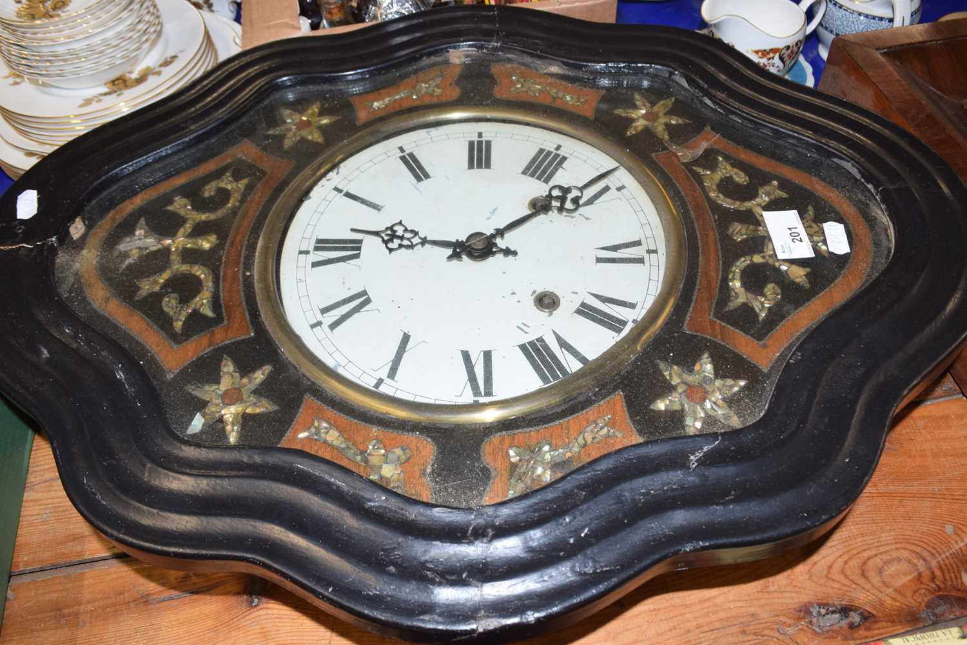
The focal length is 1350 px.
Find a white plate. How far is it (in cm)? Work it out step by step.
Location: (124, 96)
Endpoints: (15, 121), (214, 61)
Apparent size = √((214 − 15)² + (121 − 61)²) = 208 px
Physical size ≈ 16.1 cm
Depth = focal length × physical size ÷ apparent size = 1350 × 16.1 ÷ 208 = 104.5 cm
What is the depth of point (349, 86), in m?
0.938
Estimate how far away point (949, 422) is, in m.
0.895
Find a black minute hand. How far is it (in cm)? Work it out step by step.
Location: (558, 198)
Endpoints: (492, 235), (620, 166)
Apparent size = √((620 − 492)² + (235 − 166)²) = 145 px
Physical size ≈ 9.4 cm
Depth = focal length × physical size ÷ apparent size = 1350 × 9.4 ÷ 145 = 87.5 cm
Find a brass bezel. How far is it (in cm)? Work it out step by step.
Location: (501, 405)
Endpoints: (257, 286), (684, 269)
Apparent size = √((684 − 257)² + (286 − 269)²) = 427 px
Physical size ≈ 25.5 cm
Depth = focal length × physical size ÷ apparent size = 1350 × 25.5 ÷ 427 = 80.6 cm
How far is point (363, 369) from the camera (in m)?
0.789
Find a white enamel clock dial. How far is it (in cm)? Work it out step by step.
Location: (469, 298)
Endpoints: (280, 284), (663, 243)
Apparent size = √((663 − 280)² + (284 − 243)²) = 385 px
Physical size ≈ 23.9 cm
Depth = focal length × physical size ÷ apparent size = 1350 × 23.9 ÷ 385 = 83.8 cm
